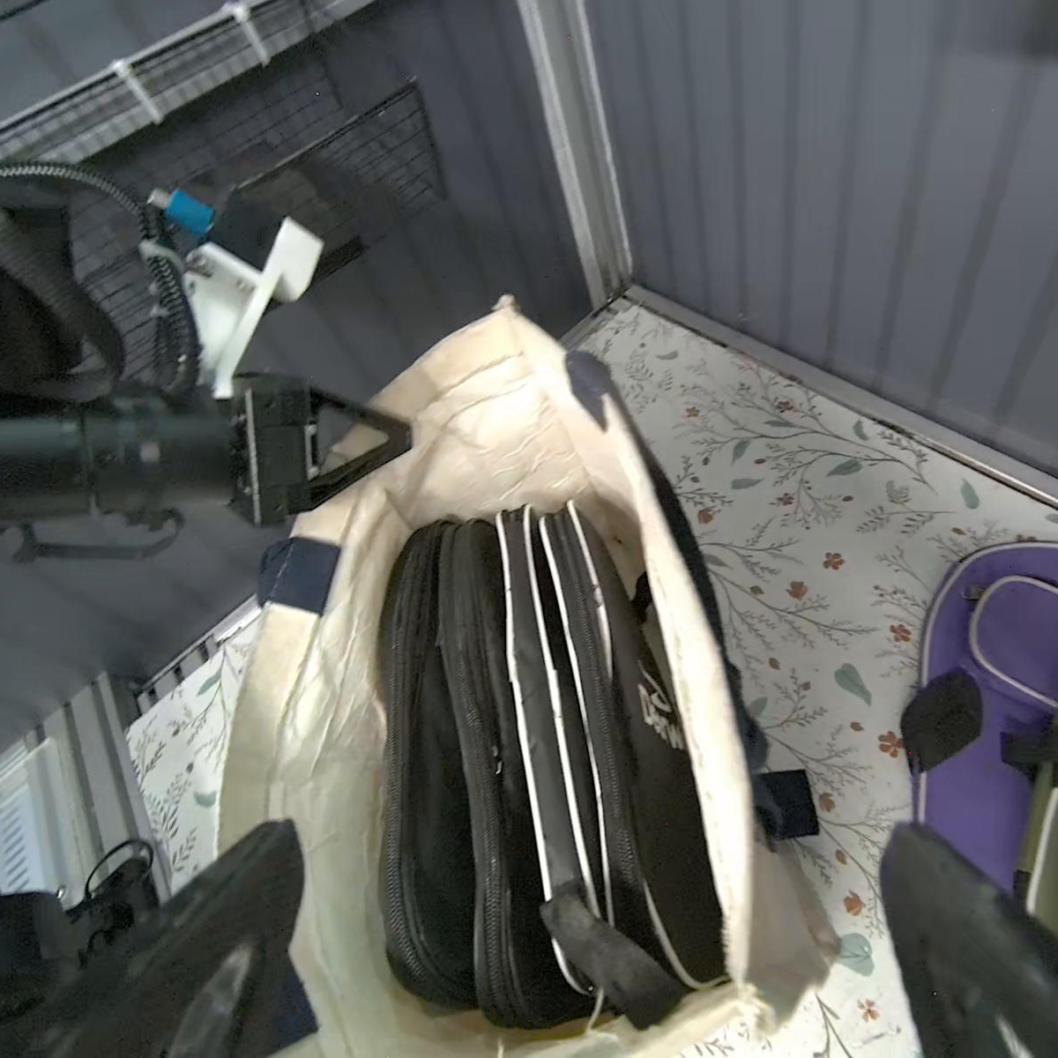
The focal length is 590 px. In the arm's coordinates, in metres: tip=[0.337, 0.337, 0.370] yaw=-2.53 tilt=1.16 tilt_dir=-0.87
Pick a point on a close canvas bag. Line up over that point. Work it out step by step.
Close canvas bag: pixel (510, 406)
Spot straight below the gripper: (728, 995)
Gap right in the image ≈ -0.094 m
Gap up in the image ≈ 0.281 m
Image right, in the arm's axes = (cos(yaw), sin(yaw)) = (cos(-2.53), sin(-2.53)) = (-0.819, -0.574)
Image up, in the arm's axes = (-sin(yaw), cos(yaw)) = (0.574, -0.819)
Move = gap right · image right + gap up · image up = -0.094 · (-0.819, -0.574) + 0.281 · (0.574, -0.819) = (0.238, -0.176) m
New position = tip + move = (0.337, 0.337) + (0.238, -0.176) = (0.575, 0.161) m
Distance to move = √(0.238² + (-0.176)²) = 0.296 m
Lined up already (within 0.02 m)? 0.296 ≥ 0.02, so no
